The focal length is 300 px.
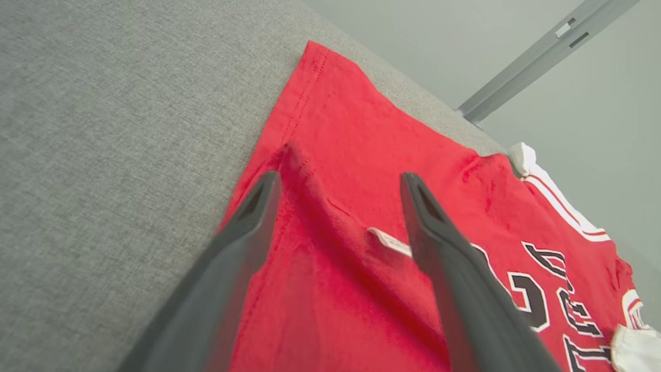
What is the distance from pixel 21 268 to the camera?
3.77 inches

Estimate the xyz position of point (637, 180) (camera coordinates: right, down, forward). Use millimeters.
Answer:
(737, -11, 694)

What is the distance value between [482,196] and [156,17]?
260mm

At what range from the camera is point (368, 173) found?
196mm

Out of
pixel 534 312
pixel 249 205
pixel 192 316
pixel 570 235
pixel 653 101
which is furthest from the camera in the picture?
pixel 653 101

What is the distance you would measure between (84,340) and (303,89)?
167 millimetres

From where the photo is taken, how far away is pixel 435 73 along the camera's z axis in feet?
2.029

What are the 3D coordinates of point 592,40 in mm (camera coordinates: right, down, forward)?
(470, -260, 508)

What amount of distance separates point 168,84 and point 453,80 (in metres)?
0.605

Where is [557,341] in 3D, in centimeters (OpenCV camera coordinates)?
(14.5, 9.9, 19.3)

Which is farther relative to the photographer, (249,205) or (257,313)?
(257,313)

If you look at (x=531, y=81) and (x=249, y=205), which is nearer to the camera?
(x=249, y=205)

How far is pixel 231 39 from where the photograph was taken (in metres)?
0.197

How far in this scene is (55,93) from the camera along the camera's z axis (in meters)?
0.125

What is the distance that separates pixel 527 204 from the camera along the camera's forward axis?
246 millimetres

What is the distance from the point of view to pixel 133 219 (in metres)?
0.119

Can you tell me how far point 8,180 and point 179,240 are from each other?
0.206 ft

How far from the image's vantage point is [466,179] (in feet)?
0.786

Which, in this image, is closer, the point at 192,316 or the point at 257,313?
the point at 192,316

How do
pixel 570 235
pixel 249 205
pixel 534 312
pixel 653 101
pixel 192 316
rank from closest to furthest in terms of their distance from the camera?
pixel 192 316, pixel 249 205, pixel 534 312, pixel 570 235, pixel 653 101

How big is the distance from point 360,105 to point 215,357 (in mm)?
192

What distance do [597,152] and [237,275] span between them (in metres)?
0.869

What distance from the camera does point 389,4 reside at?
0.531 metres
